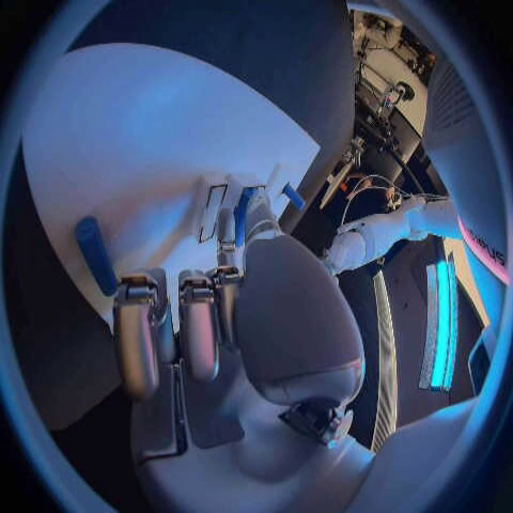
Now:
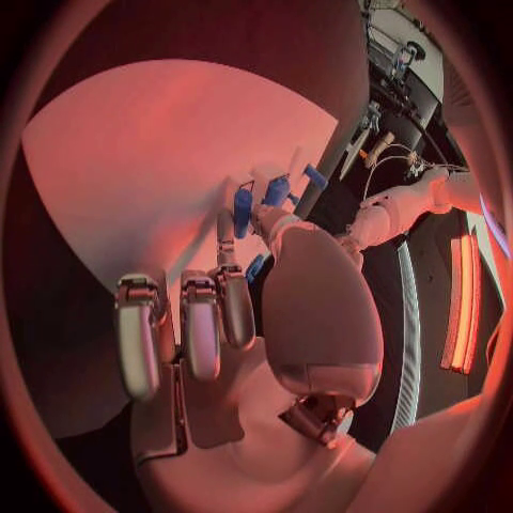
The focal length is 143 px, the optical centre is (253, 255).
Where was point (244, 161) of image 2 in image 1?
[222, 166]
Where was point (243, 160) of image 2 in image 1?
[221, 164]
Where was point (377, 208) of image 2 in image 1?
[354, 234]
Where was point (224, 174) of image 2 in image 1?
[199, 174]
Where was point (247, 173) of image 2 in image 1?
[222, 177]
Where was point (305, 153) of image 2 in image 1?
[285, 171]
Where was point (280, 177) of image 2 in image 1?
[256, 187]
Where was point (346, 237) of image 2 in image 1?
[322, 261]
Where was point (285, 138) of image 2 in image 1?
[266, 152]
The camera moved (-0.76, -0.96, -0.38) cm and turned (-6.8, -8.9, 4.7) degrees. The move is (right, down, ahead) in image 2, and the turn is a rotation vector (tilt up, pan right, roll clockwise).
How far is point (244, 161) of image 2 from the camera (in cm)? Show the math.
Match in image 1: (222, 166)
Lens distortion: too large to triangulate
Depth by eye: about 11.4 cm
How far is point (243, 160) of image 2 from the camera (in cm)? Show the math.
Match in image 1: (221, 164)
Lens distortion: too large to triangulate
Depth by eye: about 11.2 cm
